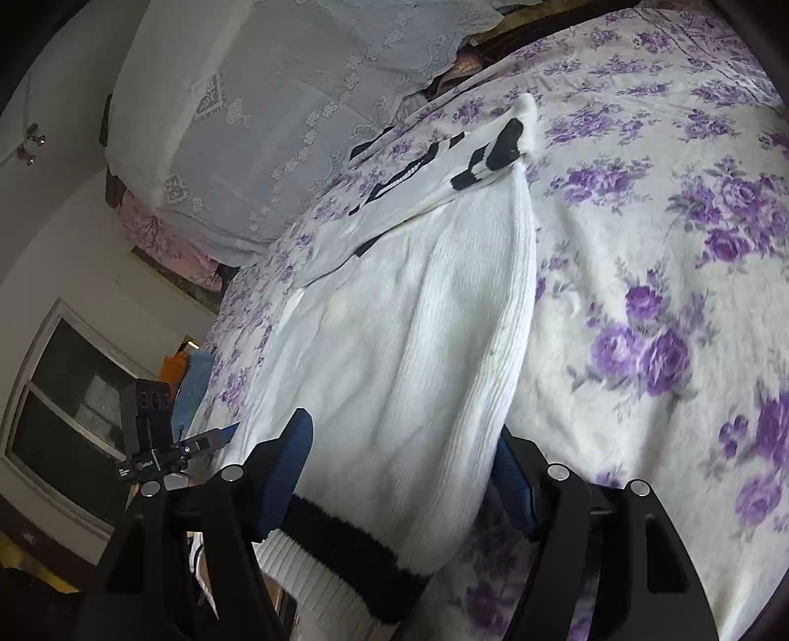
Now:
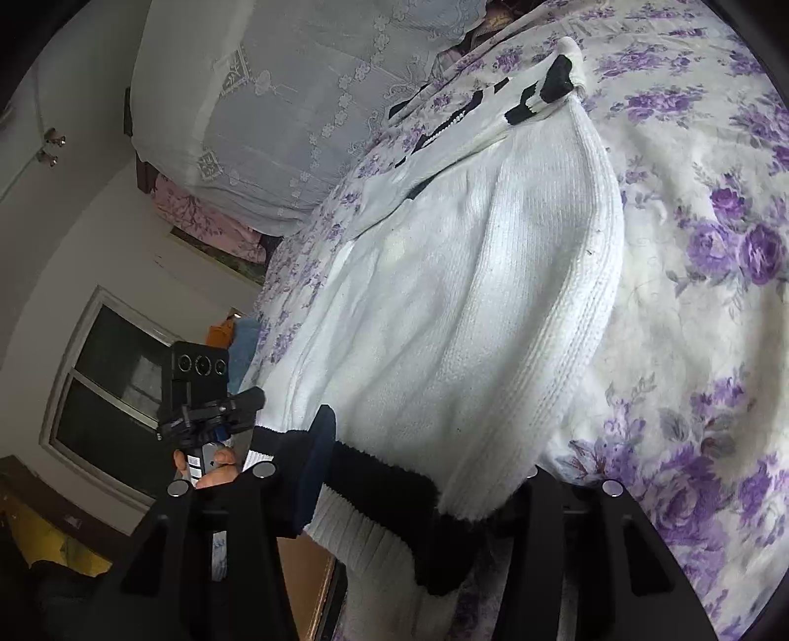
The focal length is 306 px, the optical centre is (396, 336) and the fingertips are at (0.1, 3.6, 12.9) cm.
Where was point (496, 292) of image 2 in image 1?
[422, 371]
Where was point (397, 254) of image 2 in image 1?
[340, 314]
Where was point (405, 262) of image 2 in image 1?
[345, 324]
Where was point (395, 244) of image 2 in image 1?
[338, 304]
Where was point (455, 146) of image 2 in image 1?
[402, 208]
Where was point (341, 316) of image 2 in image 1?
[288, 368]
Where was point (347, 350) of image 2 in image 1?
[292, 403]
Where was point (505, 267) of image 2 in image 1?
[431, 346]
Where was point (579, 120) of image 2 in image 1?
[518, 194]
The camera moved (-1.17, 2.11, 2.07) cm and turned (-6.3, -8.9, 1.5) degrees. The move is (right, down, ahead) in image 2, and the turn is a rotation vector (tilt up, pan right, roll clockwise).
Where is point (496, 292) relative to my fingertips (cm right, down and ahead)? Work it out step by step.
Same point in image 1: (422, 371)
Lens distortion: too large to triangulate
Depth ≈ 12.9 cm
Right of the camera ≈ 4.4 cm
Down from the camera ≈ -1.9 cm
Offset = (right, down, depth) - fingertips = (4.4, -1.9, 12.9) - (0.1, 3.6, 12.9) = (4.3, -5.5, 0.0) cm
If I closed now, would that point be between the fingertips? no
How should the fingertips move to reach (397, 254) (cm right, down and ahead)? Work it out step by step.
Same point in image 1: (340, 314)
Lens distortion: too large to triangulate
Depth ≈ 24.9 cm
Right of the camera = (x - centre x) * depth / focal length = (397 - 396) * 24.9 / 306 = 0.1 cm
Down from the camera = (y - centre y) * depth / focal length = (254 - 336) * 24.9 / 306 = -6.7 cm
Offset = (right, down, depth) - fingertips = (0.1, -6.7, 24.9) - (0.1, 3.6, 12.9) = (0.0, -10.3, 12.0) cm
If I closed now, would that point be between the fingertips? no
